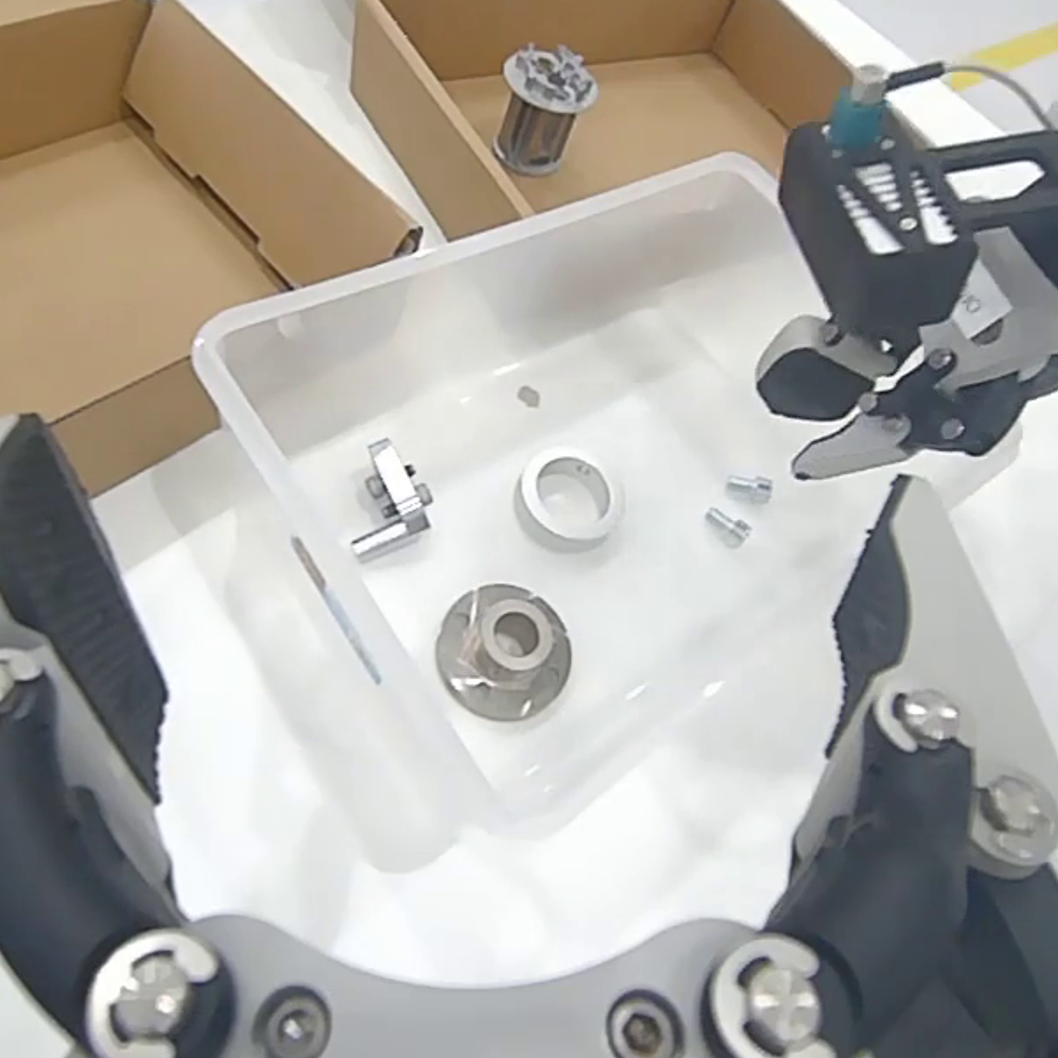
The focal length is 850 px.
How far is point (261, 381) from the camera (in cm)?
32.9
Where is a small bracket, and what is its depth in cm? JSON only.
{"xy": [390, 503], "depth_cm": 37.3}
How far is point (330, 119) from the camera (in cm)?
52.4
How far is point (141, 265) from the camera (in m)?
0.43
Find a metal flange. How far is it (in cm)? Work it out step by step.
Position in the image: (503, 651)
Edges: (456, 601), (551, 705)
Apparent size = √((551 - 456)² + (705 - 601)²) = 141 px
True size ≈ 5.8 cm
Distance from the camera = focal length × true size / apparent size = 850 × 5.8 / 141 = 35.0 cm
